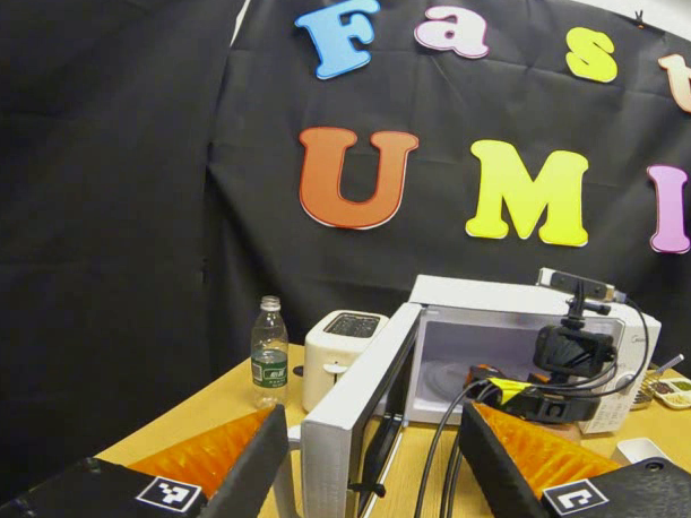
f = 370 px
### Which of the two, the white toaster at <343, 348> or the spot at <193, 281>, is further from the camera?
The spot at <193, 281>

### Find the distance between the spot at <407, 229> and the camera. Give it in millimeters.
~868 mm

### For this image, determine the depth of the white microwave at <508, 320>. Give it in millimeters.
~440 mm

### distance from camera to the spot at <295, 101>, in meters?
~0.883 m

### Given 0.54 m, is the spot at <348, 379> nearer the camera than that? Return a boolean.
True

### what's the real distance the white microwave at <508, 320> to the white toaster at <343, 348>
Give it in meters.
~0.235 m

